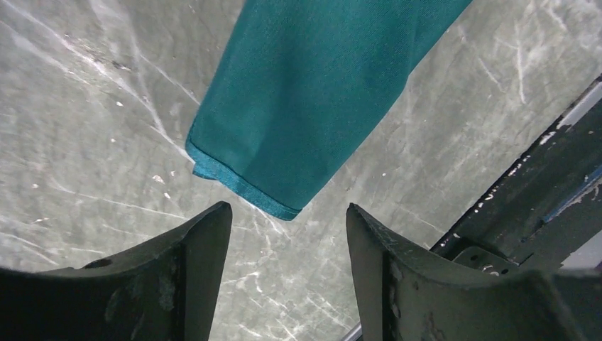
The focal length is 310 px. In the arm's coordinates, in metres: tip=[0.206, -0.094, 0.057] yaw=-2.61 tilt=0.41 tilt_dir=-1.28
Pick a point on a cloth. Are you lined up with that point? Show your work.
Cloth: pixel (320, 58)
Where the gripper would land: (285, 183)
Offset right in the picture ≈ 0.017 m
Offset up in the picture ≈ 0.065 m
Picture right, in the arm's axes = (cos(yaw), sin(yaw)) = (cos(-2.61), sin(-2.61)) = (-0.862, -0.507)
Picture up, in the arm's axes = (-sin(yaw), cos(yaw)) = (0.507, -0.862)
Move = offset right × picture right + offset up × picture up = 0.017 × (-0.862, -0.507) + 0.065 × (0.507, -0.862) = (0.018, -0.065) m
Goal = tip + move = (0.206, -0.094) + (0.018, -0.065) = (0.224, -0.159) m
Length of the move = √(0.018² + (-0.065)²) = 0.067 m
Lined up (within 0.02 m)? 0.067 ≥ 0.02, so no
